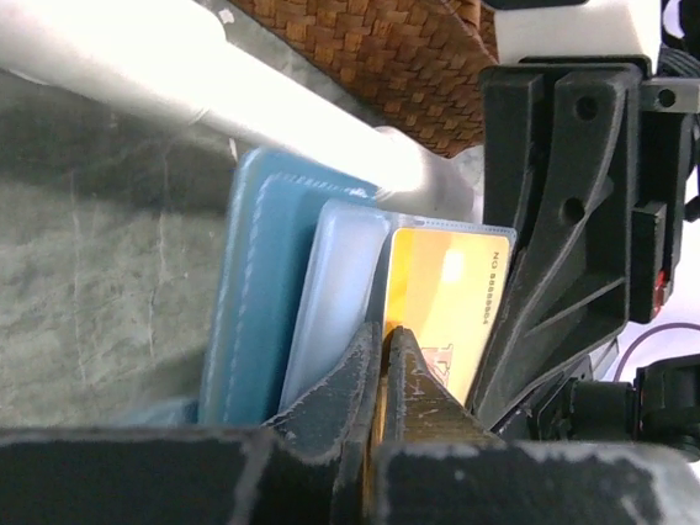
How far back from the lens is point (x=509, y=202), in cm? 18.5 centimetres.
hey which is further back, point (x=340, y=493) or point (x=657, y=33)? Point (x=657, y=33).
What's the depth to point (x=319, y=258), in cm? 11.8 centimetres.
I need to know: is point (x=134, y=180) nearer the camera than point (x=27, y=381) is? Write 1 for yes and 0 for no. 0
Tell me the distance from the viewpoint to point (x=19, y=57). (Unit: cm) 12.0 centimetres.
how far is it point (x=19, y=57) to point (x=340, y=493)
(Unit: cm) 11.6 centimetres.
